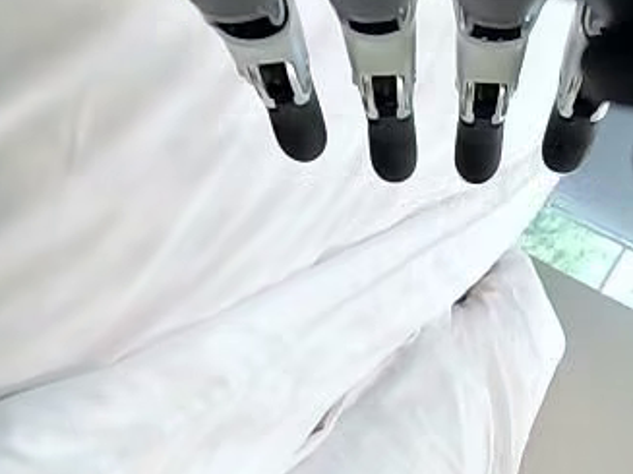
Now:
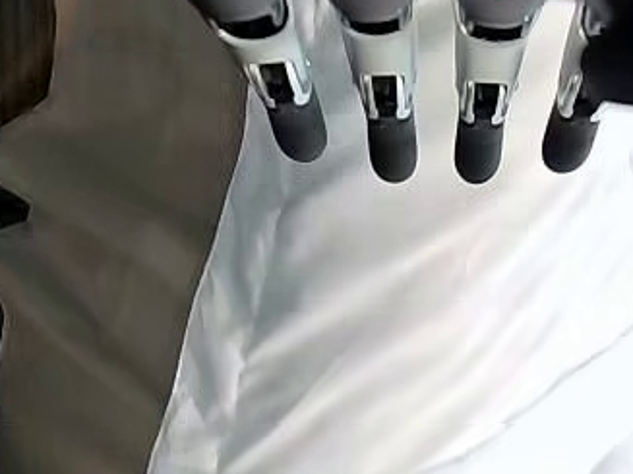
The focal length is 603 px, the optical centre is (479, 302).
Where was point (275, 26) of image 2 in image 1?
on the gripper
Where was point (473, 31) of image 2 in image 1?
on the gripper
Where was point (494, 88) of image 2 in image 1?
on the gripper
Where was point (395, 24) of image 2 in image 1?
on the gripper
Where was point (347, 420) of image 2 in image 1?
out of view
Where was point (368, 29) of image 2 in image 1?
on the gripper
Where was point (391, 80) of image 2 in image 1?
on the gripper
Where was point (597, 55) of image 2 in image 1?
on the gripper
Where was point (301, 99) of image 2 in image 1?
on the gripper
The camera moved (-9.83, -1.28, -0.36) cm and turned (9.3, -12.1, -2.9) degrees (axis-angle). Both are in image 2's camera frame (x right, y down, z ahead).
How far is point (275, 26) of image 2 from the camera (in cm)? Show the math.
Match in image 1: it moves with the camera, so can't triangulate
Depth by eye ≈ 11.9 cm
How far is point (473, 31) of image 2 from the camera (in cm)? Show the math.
Match in image 1: it moves with the camera, so can't triangulate
Depth by eye ≈ 13.2 cm
